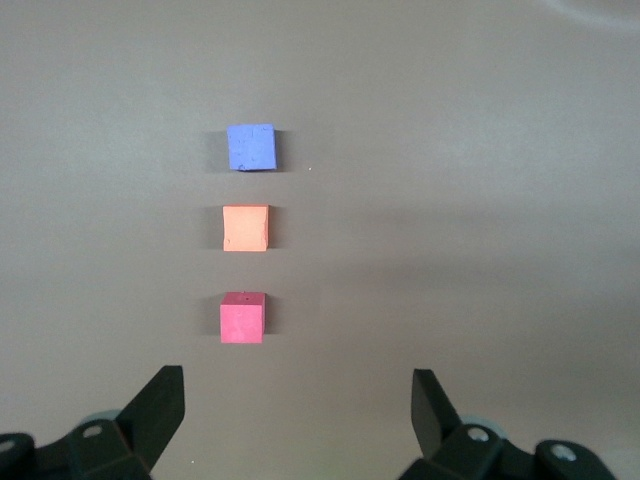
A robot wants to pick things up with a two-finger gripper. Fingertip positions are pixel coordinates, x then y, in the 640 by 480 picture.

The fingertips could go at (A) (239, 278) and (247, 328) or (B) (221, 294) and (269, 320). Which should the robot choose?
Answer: B

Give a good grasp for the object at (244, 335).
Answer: [[217, 316], [269, 316]]

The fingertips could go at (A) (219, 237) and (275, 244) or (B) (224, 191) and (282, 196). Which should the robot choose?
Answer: A

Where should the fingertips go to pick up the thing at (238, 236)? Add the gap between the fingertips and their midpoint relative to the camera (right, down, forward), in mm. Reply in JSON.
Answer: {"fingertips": [[221, 226], [275, 226]], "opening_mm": 78, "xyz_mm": [-109, -26, 565]}

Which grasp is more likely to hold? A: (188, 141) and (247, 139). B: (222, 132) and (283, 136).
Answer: B

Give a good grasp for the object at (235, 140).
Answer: [[224, 150], [282, 147]]

